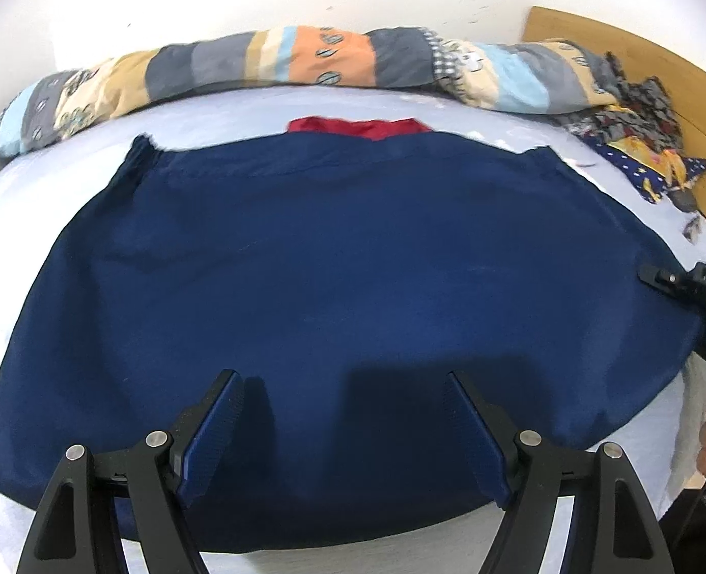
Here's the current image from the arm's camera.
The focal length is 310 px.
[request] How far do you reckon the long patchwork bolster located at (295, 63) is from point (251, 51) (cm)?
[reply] 9.7 cm
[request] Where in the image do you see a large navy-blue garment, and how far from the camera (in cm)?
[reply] (337, 296), 16.3 cm
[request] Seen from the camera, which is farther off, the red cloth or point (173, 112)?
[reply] point (173, 112)
